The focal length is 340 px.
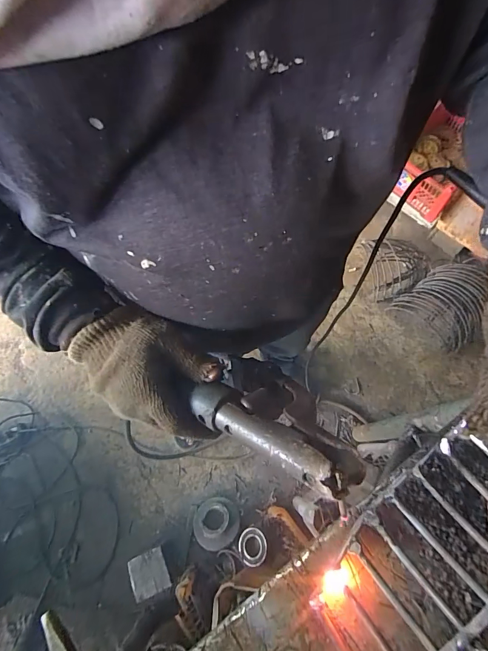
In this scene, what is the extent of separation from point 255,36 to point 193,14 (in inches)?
1.56

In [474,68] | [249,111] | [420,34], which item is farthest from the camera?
[474,68]

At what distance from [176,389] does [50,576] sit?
3.533 ft

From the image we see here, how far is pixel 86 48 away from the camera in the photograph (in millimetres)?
122

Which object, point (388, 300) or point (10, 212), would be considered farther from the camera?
point (388, 300)

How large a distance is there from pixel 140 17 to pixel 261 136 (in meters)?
0.096

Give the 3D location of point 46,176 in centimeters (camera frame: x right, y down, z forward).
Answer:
(-10.6, -7.9, 18.1)

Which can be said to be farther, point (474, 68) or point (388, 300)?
point (388, 300)

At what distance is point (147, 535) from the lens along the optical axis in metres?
1.019

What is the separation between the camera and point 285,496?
1.050 metres

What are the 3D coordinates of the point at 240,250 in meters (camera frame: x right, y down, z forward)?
(-0.002, -0.052, 0.234)

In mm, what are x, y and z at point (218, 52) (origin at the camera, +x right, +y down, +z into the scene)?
(-12, -124, 155)

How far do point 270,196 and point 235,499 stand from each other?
1027 millimetres

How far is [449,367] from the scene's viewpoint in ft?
3.909

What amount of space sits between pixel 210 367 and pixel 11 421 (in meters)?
1.168

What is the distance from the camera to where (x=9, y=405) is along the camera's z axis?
3.875ft

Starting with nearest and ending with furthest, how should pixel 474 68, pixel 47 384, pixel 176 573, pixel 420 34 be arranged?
1. pixel 420 34
2. pixel 474 68
3. pixel 176 573
4. pixel 47 384

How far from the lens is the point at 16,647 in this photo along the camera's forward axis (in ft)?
2.973

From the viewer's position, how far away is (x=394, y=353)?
121.6 centimetres

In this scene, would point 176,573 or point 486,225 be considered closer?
point 486,225

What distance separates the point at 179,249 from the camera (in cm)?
23.2

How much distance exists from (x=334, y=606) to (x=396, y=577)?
48 millimetres

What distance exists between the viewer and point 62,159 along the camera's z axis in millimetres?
174
